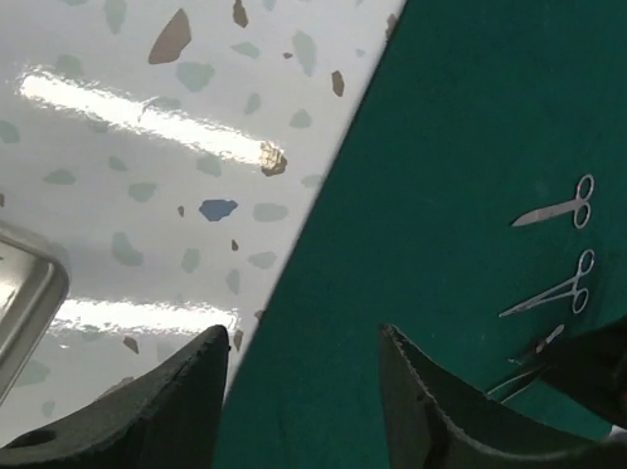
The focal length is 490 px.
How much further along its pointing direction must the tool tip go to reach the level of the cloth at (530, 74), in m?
Still 0.264 metres.
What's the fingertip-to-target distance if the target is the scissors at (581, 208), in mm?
Looks like 407 millimetres.
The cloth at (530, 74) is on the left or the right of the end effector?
right
